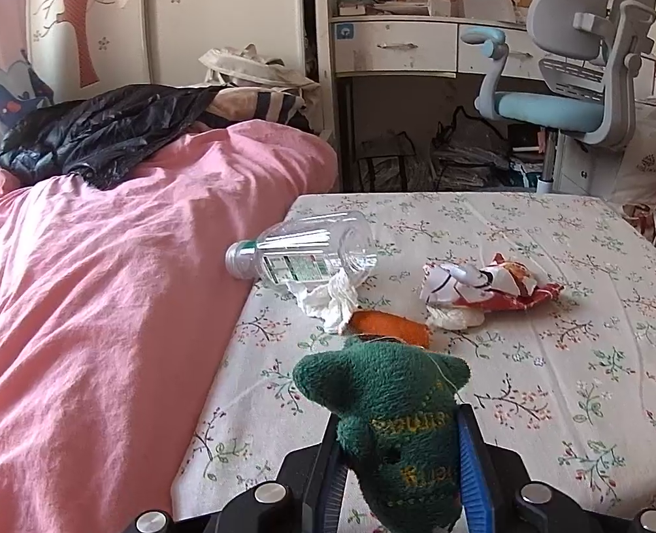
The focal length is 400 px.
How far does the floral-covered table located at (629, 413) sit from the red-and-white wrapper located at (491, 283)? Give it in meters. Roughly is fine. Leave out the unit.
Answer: 0.15
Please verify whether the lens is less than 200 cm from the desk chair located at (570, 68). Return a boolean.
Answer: true
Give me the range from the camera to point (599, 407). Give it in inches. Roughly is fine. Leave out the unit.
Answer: 9
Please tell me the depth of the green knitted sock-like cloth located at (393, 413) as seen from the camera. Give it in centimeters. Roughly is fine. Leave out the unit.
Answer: 10
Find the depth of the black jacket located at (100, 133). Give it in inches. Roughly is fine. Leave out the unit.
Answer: 32
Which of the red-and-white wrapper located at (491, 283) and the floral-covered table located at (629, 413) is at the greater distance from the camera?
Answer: red-and-white wrapper
